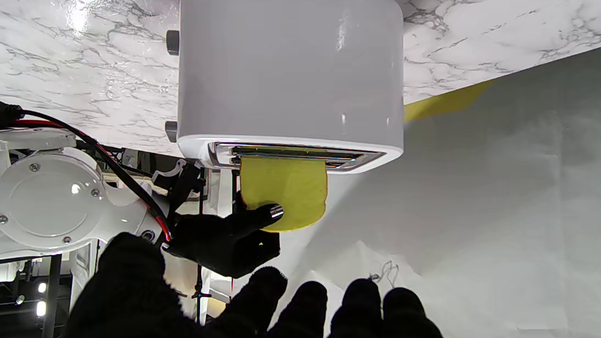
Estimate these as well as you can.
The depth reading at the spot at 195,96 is 246 millimeters.
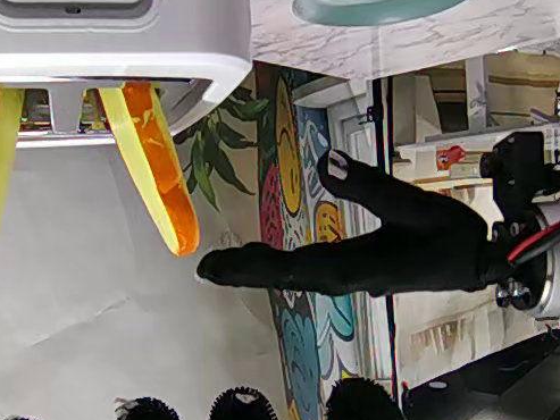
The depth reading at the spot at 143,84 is 259 millimeters.
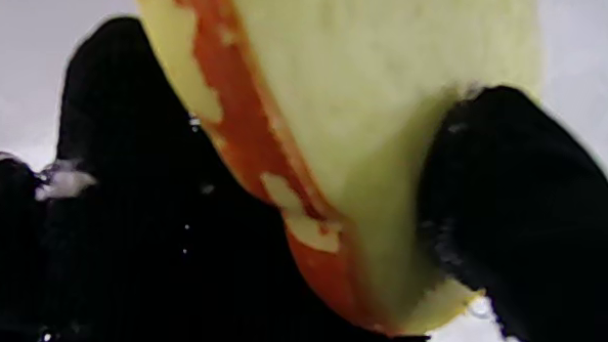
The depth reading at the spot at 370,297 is 76 millimeters.
